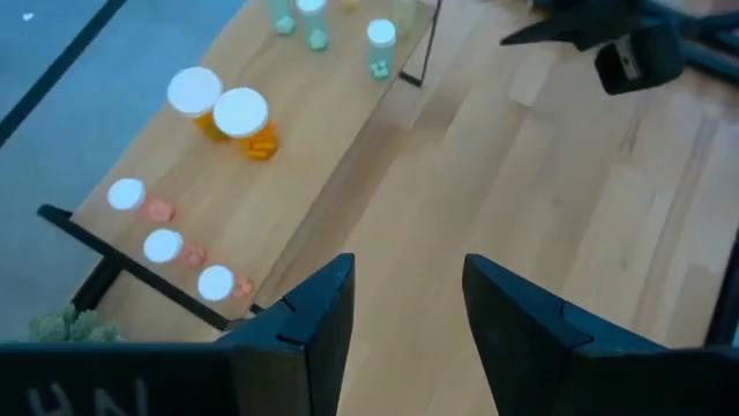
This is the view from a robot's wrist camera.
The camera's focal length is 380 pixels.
Annotating this image, I draw a line starting at the plant and ending at the gripper. Does it head left or right? -> right
From the camera's view, to sweep the plant away from the gripper, do you sweep to the left? -> yes
Suppose the picture is drawn on a screen starting at its bottom row. Which shows up first, the white cap at (x=196, y=88) or the plant? -> the plant
On which side should I place a label so it sits over the white cap at (x=196, y=88), left or right? -> left
